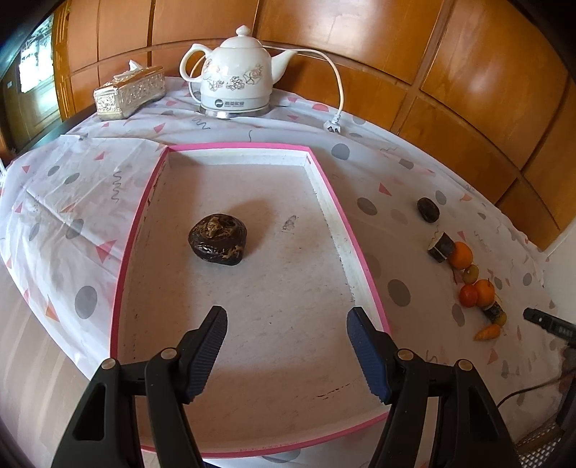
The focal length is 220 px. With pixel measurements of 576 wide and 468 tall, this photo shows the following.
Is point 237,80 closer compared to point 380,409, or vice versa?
point 380,409

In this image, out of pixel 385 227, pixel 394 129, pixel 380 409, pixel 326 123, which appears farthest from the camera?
pixel 394 129

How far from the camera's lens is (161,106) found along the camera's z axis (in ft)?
1.235

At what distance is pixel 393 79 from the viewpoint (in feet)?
1.087

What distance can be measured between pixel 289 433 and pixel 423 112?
58.8 centimetres

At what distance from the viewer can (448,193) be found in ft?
1.139

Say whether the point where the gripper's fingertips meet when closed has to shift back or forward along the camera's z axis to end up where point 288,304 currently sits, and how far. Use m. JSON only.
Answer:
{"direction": "forward", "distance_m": 0.039}

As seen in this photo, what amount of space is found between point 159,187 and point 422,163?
1.622 feet

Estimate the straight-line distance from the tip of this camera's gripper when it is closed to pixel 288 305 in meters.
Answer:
0.040

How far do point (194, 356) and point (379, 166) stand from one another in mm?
371

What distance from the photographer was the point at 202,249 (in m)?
0.161

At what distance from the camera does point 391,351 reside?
7.4 centimetres

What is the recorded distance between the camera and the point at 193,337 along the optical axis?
0.081 metres

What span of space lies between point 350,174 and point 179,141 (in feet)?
0.877

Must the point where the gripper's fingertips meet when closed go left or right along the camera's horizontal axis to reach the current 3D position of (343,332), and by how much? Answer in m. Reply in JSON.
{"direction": "right", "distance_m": 0.046}

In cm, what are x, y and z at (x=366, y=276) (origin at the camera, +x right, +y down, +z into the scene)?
(6.3, 2.0, 16.7)

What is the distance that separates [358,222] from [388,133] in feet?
1.068

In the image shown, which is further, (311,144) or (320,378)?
(311,144)

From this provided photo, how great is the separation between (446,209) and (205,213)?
1.356 ft

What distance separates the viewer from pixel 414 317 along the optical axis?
18.8 cm

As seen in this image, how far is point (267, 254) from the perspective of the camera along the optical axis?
19.4cm

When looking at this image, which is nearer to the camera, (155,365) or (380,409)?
(155,365)

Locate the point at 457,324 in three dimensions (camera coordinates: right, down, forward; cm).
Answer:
(20.1, 8.7, 19.3)

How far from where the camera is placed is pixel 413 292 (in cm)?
20.5

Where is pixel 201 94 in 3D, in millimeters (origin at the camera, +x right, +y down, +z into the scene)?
(-170, -313, 339)

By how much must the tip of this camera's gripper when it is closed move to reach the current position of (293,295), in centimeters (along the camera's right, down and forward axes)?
(0.6, 0.1, 4.5)

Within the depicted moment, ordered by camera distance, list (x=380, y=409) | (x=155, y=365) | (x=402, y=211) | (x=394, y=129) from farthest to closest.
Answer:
(x=394, y=129), (x=402, y=211), (x=380, y=409), (x=155, y=365)
